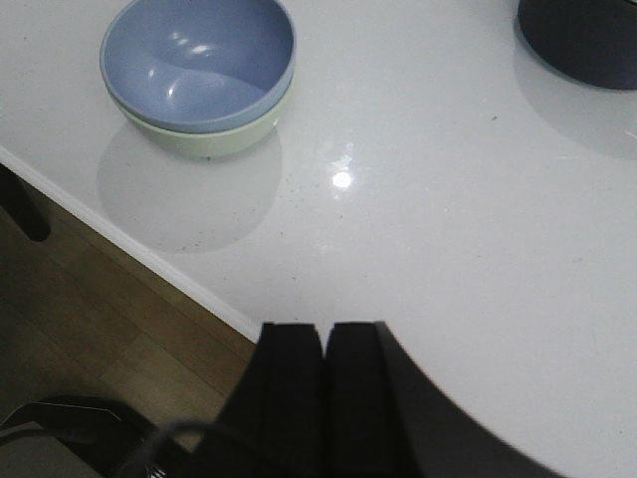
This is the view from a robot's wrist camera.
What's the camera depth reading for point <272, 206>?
about 14.6 inches
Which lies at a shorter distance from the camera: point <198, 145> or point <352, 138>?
point <198, 145>
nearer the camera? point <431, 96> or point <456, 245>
point <456, 245>
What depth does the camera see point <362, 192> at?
about 15.0 inches
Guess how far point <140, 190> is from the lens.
about 14.5 inches
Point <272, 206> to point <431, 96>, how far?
about 7.1 inches
